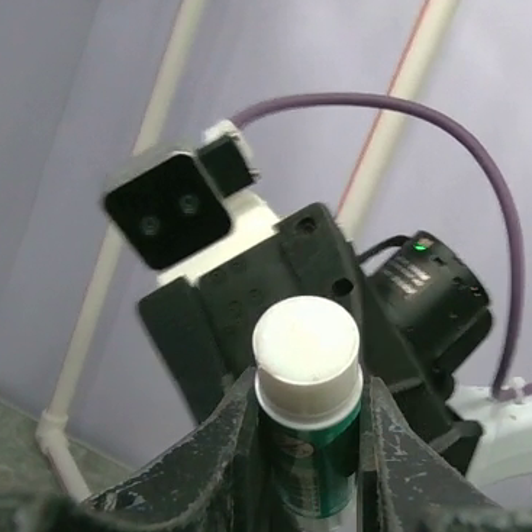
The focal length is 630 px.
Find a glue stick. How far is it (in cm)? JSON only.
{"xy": [305, 337], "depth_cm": 10.5}
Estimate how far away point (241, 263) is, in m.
0.24
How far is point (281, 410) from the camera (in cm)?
10.8
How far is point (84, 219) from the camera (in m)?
0.89
